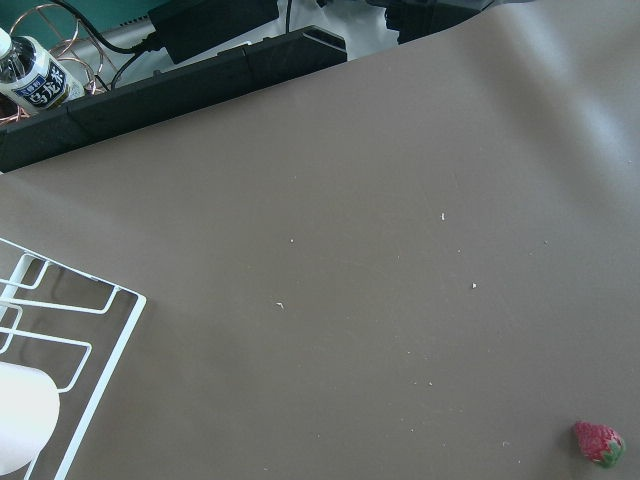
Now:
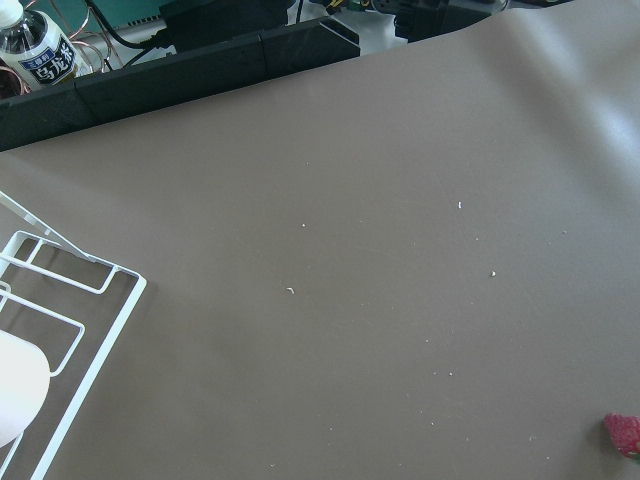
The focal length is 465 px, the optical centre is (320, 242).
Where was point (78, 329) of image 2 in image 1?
[85, 348]
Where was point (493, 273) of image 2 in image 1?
[474, 285]
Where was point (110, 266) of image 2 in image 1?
[111, 286]
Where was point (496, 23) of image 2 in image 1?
[485, 21]
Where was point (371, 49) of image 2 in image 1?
[362, 43]
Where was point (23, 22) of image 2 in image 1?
[12, 51]
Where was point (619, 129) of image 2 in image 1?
[607, 133]
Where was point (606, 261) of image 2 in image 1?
[585, 271]
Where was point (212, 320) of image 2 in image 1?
[208, 335]
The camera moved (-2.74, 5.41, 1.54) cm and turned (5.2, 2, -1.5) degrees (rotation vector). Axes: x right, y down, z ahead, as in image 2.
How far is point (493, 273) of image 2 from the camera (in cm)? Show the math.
Match in image 1: (474, 285)
Lens distortion: small
Corrected for the turn = (474, 285) rotated by (-5.2, -2, 1.5) degrees = (456, 331)
Shift in y = 331 − 273 = 58 px
Pixels from centre = 331 − 242 = 89 px
Depth = (focal length × move down − pixels from centre × move ahead) / shift = (465 × 5.41 − 89 × 1.54) / 58 = (2515.65 − 137.06) / 58 = 2378.59 / 58 = 41.0 cm
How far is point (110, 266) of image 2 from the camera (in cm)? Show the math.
Match in image 1: (111, 286)
Lens distortion: small
Corrected for the turn = (111, 286) rotated by (-5.2, -2, 1.5) degrees = (87, 324)
Shift in y = 324 − 266 = 58 px
Pixels from centre = 324 − 242 = 82 px
Depth = (focal length × move down − pixels from centre × move ahead) / shift = (465 × 5.41 − 82 × 1.54) / 58 = (2515.65 − 126.28) / 58 = 2389.37 / 58 = 41.2 cm
